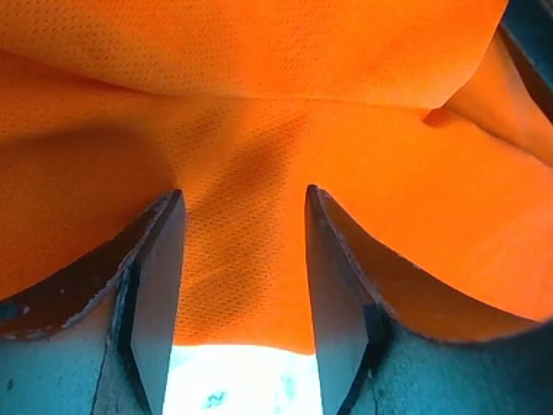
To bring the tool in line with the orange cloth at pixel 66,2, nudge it left.
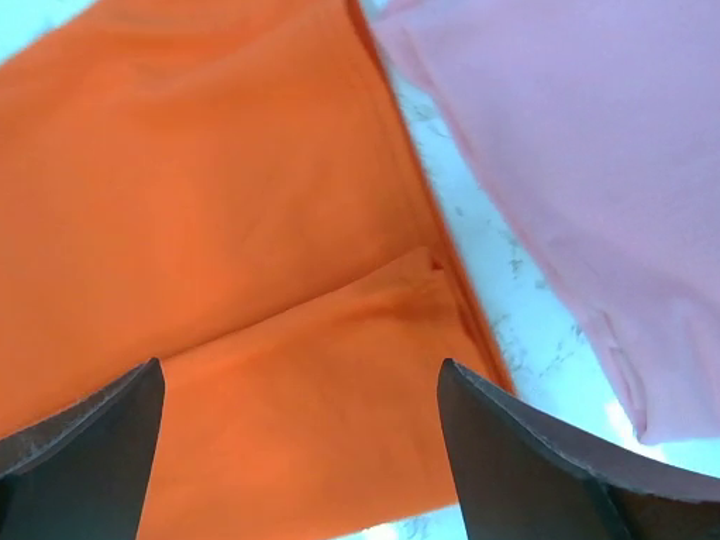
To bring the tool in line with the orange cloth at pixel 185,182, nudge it left.
